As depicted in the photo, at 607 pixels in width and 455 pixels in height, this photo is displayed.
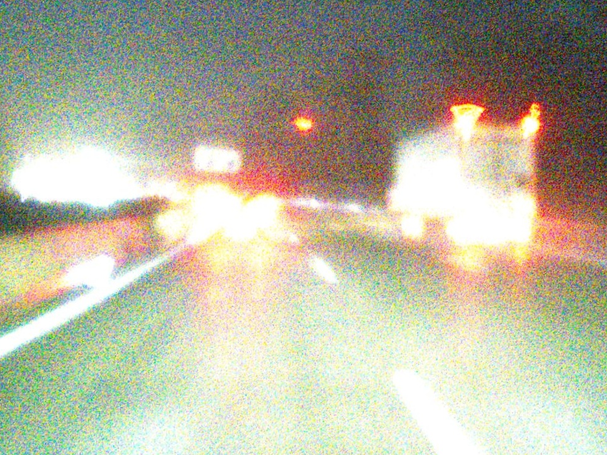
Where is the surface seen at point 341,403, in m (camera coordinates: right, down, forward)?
(0.29, 1.27, 7.71)

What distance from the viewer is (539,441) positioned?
21.6 feet

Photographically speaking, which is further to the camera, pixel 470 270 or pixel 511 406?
pixel 470 270

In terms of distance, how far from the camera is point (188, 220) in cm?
3153

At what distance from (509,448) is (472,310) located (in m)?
7.50

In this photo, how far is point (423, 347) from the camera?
10682 millimetres

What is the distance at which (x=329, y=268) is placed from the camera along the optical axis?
22.9 metres

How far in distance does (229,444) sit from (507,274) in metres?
26.4

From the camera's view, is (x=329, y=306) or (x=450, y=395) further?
(x=329, y=306)

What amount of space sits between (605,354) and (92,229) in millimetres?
14661

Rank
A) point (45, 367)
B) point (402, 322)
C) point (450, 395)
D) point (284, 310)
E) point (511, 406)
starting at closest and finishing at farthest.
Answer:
point (511, 406)
point (450, 395)
point (45, 367)
point (402, 322)
point (284, 310)

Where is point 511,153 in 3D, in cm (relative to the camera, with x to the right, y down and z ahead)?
(662, -224, 3199)

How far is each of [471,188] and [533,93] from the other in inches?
137

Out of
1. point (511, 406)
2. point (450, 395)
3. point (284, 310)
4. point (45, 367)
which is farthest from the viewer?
point (284, 310)

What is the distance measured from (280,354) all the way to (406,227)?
107ft

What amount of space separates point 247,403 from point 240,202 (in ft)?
79.9

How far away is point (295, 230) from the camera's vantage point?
32024 mm

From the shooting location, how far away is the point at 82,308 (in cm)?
1448

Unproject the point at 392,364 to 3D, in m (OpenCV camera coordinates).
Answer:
(0.84, 1.24, 9.65)

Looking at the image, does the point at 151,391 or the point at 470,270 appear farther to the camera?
the point at 470,270

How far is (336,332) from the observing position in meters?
11.7

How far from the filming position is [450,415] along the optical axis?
719 cm

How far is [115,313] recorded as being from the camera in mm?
13504
